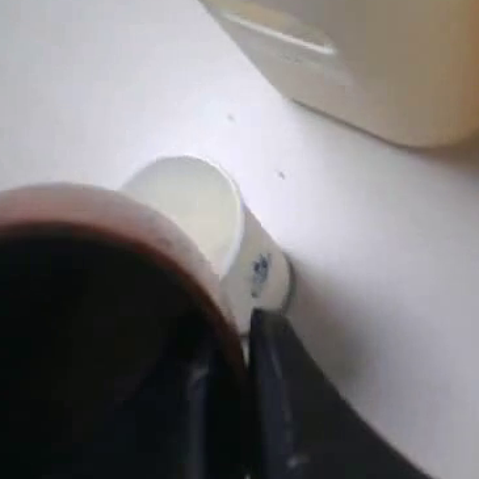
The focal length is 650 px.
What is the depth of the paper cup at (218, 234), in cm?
32.5
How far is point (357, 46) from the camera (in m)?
0.25
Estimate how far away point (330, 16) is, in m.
0.24
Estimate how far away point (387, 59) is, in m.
0.26
